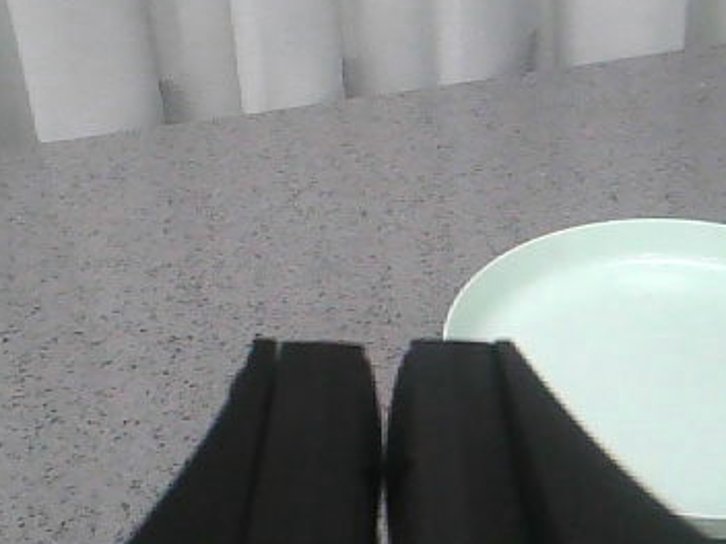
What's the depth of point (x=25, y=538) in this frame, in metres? 0.373 m
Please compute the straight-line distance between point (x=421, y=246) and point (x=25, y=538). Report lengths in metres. 0.231 m
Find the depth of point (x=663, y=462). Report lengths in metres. 0.366 m
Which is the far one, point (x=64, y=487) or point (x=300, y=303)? point (x=300, y=303)
